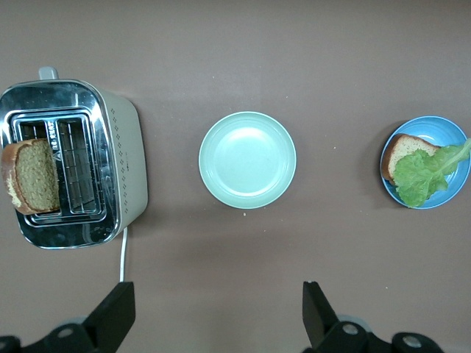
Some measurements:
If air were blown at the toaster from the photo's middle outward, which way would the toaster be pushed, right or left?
left
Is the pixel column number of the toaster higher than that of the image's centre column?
no
